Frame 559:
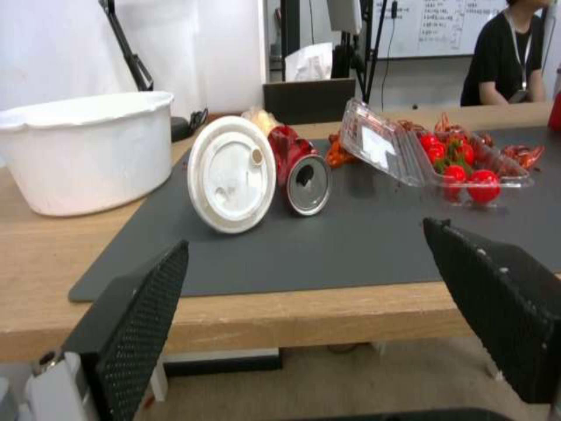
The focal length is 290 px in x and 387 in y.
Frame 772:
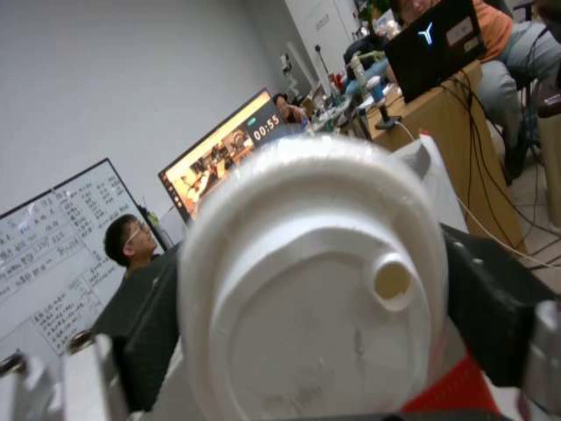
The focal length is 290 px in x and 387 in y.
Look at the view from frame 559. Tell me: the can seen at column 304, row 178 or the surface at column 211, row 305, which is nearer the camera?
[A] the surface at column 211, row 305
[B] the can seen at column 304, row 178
A
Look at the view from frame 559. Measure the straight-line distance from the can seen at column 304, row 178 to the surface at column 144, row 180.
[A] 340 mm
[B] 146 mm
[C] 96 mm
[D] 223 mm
D
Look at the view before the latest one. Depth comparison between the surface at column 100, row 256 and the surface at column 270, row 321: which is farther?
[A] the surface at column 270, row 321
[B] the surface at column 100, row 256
B
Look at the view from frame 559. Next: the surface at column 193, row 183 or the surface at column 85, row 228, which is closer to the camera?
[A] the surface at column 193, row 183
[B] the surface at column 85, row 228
A
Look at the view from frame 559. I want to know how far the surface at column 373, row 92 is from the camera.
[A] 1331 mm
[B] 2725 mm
B
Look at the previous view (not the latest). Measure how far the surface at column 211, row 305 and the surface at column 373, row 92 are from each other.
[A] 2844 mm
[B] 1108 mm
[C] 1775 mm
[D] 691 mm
A
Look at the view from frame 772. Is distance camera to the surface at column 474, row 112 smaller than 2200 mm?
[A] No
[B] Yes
B
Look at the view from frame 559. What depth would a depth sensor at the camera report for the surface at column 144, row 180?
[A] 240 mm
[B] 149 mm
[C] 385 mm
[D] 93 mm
C
